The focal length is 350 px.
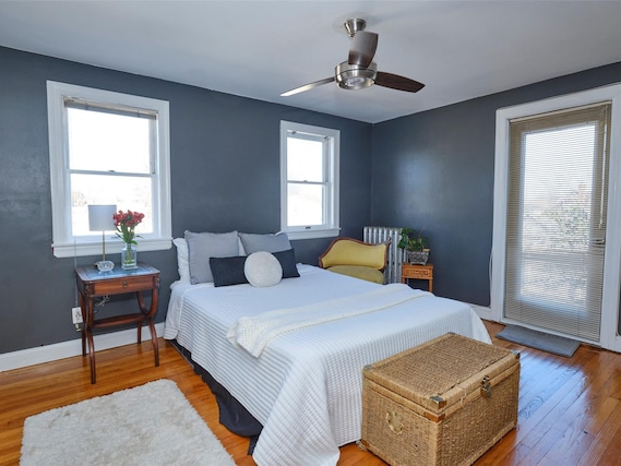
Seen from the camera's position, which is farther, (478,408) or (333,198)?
(333,198)

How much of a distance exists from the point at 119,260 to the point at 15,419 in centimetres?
137

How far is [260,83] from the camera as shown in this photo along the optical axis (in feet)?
11.1

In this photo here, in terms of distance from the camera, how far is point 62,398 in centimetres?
231

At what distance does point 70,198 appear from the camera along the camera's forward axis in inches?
115

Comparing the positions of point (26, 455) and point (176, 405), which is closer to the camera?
point (26, 455)

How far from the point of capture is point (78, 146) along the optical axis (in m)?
2.95

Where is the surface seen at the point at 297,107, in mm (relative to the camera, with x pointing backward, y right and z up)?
(-4216, -163, 1526)

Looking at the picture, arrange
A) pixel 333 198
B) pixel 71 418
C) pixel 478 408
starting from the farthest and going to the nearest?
pixel 333 198
pixel 71 418
pixel 478 408

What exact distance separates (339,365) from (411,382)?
1.16 feet

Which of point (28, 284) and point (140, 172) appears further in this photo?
point (140, 172)

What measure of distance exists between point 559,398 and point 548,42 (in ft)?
8.34

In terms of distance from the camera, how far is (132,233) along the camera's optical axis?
289cm

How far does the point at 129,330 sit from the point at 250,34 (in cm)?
275

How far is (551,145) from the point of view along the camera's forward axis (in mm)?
3469

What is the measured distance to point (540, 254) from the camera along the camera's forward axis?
3586mm

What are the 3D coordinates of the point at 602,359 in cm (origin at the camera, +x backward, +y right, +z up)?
(-299, 247, -107)

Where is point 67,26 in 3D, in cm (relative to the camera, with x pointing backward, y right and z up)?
(-232, -165, 140)

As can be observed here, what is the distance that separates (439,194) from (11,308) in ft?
14.6

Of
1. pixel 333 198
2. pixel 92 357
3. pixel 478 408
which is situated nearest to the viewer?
pixel 478 408

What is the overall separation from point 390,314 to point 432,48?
80.2 inches

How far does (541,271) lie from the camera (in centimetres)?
359

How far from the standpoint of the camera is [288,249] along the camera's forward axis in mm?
3654
